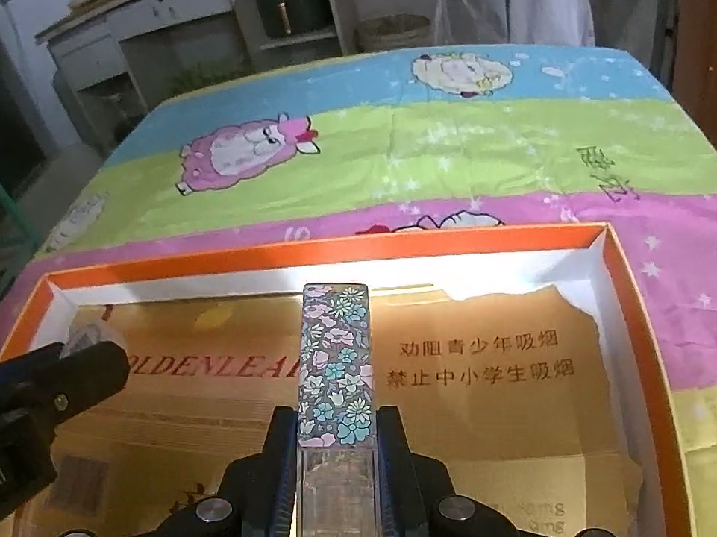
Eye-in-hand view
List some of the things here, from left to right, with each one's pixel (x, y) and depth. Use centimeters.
1. brown cardboard panel: [209, 377]; 20.0 cm
2. brown cardboard panel: [495, 377]; 16.9 cm

